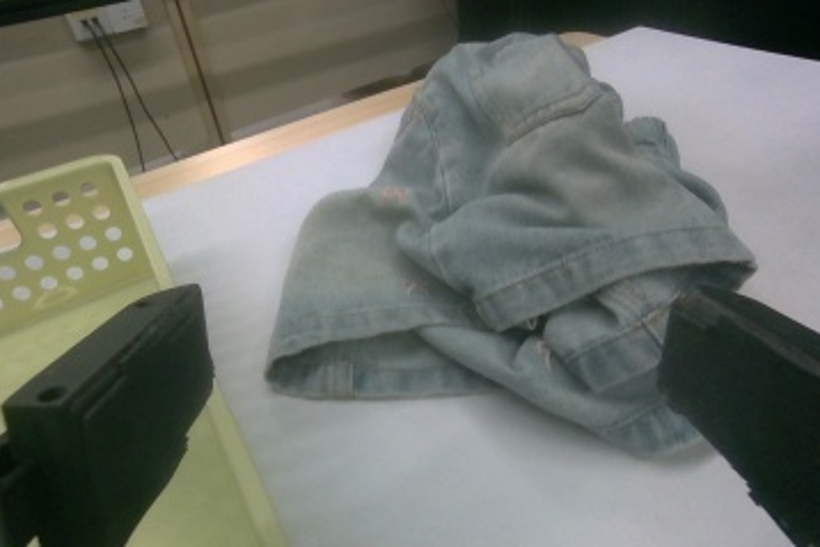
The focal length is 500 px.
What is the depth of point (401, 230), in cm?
29.6
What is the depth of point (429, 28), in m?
1.767
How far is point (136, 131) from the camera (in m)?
1.344
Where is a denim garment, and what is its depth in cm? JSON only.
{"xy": [518, 227], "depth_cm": 24.0}
